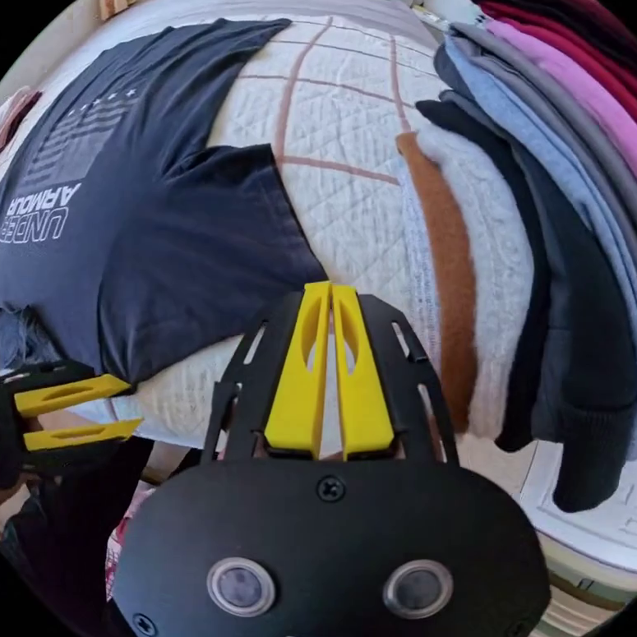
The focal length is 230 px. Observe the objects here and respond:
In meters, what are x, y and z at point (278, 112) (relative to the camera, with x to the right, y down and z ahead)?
(-0.059, -0.269, 0.228)

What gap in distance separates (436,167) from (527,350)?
0.602 feet

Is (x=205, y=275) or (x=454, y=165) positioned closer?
(x=454, y=165)

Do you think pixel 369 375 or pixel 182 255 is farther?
pixel 182 255

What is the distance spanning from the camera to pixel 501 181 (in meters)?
0.10

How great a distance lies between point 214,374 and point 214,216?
0.497 ft

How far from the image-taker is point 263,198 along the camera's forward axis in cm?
21.4

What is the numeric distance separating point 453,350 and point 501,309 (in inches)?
2.35

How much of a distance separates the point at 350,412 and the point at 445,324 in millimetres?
145

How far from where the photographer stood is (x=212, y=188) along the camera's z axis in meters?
0.20

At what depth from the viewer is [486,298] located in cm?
12.6

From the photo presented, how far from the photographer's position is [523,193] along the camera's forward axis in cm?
9.2

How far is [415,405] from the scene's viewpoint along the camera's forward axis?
6.5cm

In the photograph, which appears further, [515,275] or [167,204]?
[167,204]

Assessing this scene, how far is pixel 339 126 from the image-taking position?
0.788ft

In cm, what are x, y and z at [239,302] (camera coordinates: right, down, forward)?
(-7.2, -1.4, 20.3)

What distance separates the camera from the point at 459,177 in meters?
0.14

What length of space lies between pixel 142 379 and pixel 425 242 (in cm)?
30.9

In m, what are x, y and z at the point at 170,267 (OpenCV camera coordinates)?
(-0.143, -0.048, 0.194)

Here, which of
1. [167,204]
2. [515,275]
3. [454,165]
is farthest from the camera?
[167,204]

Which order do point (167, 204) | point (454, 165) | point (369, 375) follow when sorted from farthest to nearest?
point (167, 204), point (454, 165), point (369, 375)

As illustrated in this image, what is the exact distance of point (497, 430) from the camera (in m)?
0.12

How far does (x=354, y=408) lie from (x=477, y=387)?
12.4cm
